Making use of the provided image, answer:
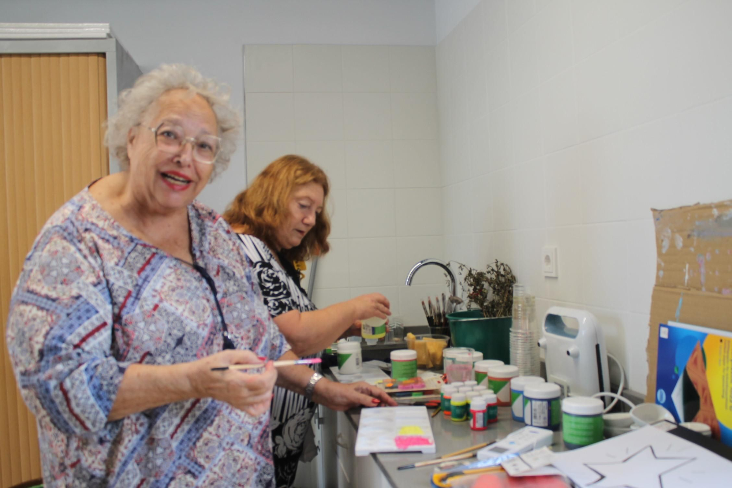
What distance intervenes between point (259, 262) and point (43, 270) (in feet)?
2.14

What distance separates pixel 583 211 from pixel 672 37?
51cm

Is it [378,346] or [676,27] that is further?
[378,346]

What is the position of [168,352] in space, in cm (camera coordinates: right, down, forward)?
(-35, 19, 101)

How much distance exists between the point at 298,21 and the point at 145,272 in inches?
83.1

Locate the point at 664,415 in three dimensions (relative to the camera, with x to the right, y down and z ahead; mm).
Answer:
(596, 343, 1128)

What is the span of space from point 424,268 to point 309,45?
4.07ft

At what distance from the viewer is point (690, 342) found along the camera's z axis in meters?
1.13

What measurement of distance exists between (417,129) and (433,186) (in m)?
0.30

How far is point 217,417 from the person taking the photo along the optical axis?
108 cm

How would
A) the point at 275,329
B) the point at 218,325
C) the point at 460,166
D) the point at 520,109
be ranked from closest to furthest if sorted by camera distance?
the point at 218,325 → the point at 275,329 → the point at 520,109 → the point at 460,166

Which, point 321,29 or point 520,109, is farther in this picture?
point 321,29

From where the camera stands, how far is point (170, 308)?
1.03m

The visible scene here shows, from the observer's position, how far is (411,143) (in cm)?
285

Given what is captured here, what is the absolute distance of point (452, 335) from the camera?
5.98 feet

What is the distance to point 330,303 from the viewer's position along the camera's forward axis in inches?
109

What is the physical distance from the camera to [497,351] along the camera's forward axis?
5.79ft

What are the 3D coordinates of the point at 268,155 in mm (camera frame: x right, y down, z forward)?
(-474, -432, 2744)

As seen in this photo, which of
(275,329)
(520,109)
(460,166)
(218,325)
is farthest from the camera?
(460,166)

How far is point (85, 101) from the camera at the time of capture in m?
2.20

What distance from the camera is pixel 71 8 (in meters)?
2.62

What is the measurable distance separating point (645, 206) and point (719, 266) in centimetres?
27

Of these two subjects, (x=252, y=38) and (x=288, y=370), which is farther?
(x=252, y=38)
